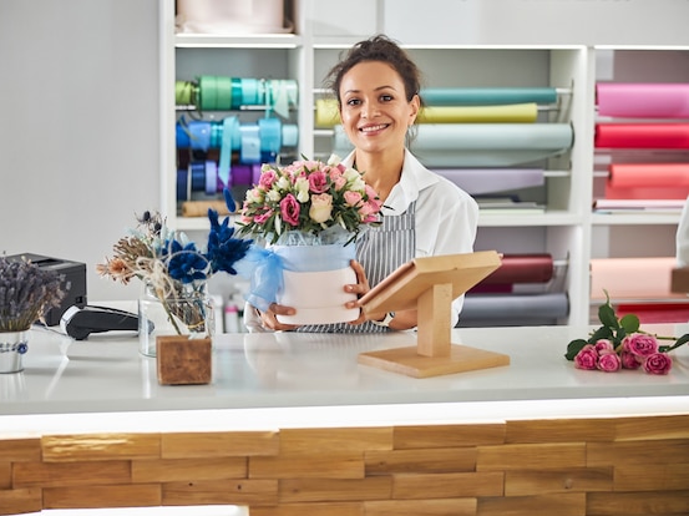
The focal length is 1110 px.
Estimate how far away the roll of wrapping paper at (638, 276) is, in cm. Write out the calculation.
Edge pixels: (591, 280), (670, 278)
True span ~ 32.6 cm
Span in the image = sqrt((670 - 591)**2 + (280 - 278)**2) = 79 px
Distance = focal length * true span / span in the image = 1110 * 32.6 / 79 = 458.1 cm
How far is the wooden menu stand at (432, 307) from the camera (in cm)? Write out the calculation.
Edge pixels: (358, 358), (509, 358)
True span ~ 34.0 cm
Span in the image = 509 - 358 = 151 px
Distance = focal length * true span / span in the image = 1110 * 34.0 / 151 = 249.9 cm
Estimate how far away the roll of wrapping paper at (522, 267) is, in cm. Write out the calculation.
Edge pixels: (481, 281), (551, 278)
True span ~ 28.5 cm
Span in the image = sqrt((551 - 481)**2 + (281 - 278)**2) = 70 px
Distance = focal length * true span / span in the image = 1110 * 28.5 / 70 = 451.9 cm
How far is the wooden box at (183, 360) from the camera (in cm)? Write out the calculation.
Edge pixels: (155, 360), (212, 360)
True span ~ 11.6 cm
Span in the image = 212 - 155 = 57 px
Distance = focal length * true span / span in the image = 1110 * 11.6 / 57 = 225.9 cm
